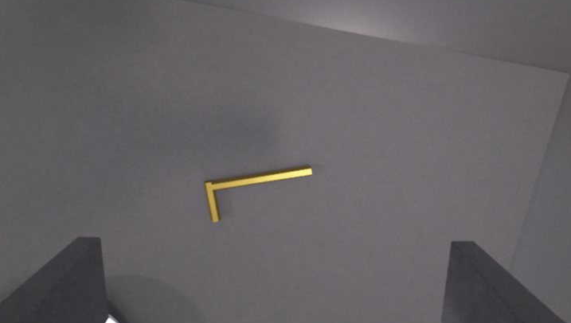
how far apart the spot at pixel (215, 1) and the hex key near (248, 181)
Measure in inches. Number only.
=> 4.1
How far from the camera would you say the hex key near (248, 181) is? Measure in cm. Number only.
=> 26.8
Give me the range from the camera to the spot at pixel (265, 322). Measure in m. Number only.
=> 0.295
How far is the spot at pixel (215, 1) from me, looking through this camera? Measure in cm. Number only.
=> 25.2
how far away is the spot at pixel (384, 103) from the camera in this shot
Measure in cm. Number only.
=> 26.8
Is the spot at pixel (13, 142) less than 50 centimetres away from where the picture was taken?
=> Yes.
